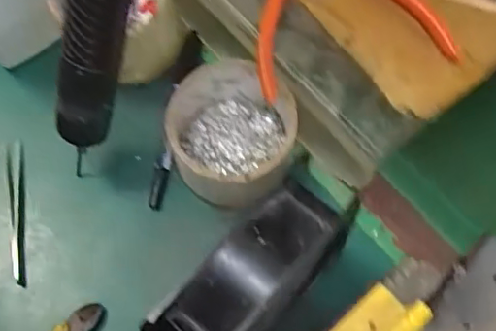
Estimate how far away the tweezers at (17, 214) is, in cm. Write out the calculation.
Edge pixels: (15, 142), (16, 284)
Actual size across the view: about 9.9 cm
Size in the image = sqrt((16 - 15)^2 + (284 - 142)^2) = 142 px
Focal length: about 600 px
Depth = focal length * actual size / size in the image = 600 * 9.9 / 142 = 41.8 cm
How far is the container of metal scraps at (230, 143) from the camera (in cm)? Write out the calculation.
Edge pixels: (232, 59), (232, 209)
Actual size across the view: about 9.9 cm
Size in the image = 209 - 59 = 150 px
Depth = focal length * actual size / size in the image = 600 * 9.9 / 150 = 39.6 cm
